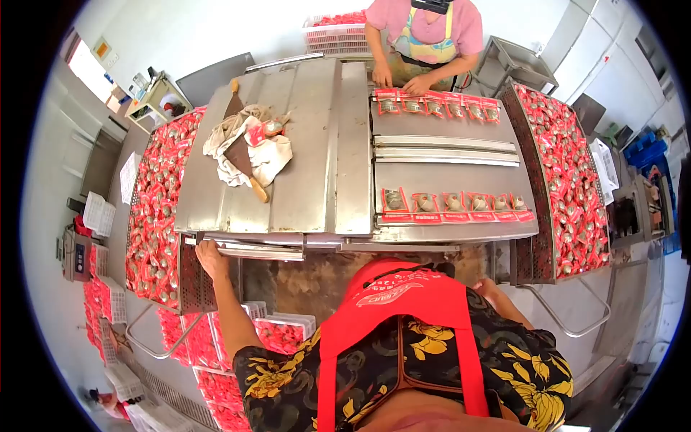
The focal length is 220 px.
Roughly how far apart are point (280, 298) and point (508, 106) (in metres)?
2.133

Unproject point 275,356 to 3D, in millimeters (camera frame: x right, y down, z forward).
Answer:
(-159, 281, 329)

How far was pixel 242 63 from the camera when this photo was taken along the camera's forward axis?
1.661 meters

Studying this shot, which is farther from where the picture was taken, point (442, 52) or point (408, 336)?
point (442, 52)

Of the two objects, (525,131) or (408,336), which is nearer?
(408,336)

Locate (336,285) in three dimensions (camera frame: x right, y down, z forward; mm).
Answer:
(-147, 510, 1398)

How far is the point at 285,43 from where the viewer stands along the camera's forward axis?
71.26 inches

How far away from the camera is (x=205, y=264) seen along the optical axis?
510 mm

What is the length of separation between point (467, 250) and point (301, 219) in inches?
57.43

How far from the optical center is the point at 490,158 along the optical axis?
31.88 inches

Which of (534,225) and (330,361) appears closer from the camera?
(330,361)

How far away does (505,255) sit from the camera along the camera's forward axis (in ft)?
5.819

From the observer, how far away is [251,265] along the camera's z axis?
1415mm

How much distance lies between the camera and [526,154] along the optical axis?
3.335ft

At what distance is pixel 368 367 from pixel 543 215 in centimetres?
115.8

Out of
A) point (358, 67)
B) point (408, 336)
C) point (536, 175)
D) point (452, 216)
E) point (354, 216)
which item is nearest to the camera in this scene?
point (408, 336)

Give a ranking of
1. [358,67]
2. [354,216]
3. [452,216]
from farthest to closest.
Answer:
[358,67]
[452,216]
[354,216]

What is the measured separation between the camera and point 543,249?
83.2 centimetres

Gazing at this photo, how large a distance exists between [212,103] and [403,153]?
0.870 m

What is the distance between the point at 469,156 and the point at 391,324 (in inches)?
30.09

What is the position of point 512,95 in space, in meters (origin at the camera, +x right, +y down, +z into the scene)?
(1.051, -0.774, 1.105)

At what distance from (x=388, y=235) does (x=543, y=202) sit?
87.9cm

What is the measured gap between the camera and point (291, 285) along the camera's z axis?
1473 millimetres
